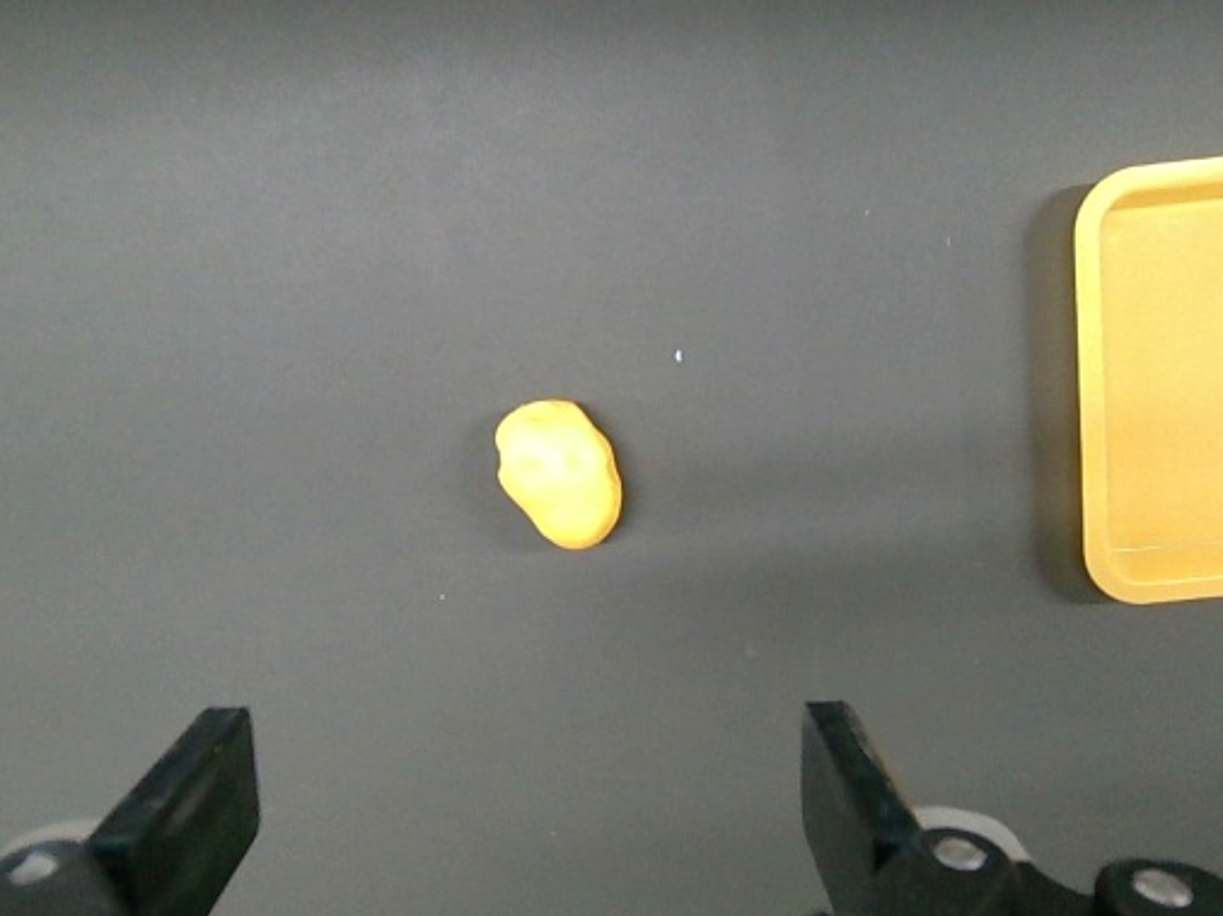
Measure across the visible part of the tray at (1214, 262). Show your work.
True size ≈ 26.5 cm
Edges: (1215, 158), (1215, 595)
Size in pixels = 595 - 158 = 437 px
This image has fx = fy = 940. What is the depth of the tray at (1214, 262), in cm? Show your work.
Depth = focal length × true size / size in pixels = 940 × 26.5 / 437 = 57.0 cm
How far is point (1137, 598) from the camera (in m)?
0.576
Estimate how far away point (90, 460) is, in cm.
60.7
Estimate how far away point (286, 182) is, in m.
0.577
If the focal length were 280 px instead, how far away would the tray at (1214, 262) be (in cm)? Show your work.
Depth = focal length × true size / size in pixels = 280 × 26.5 / 437 = 17.0 cm
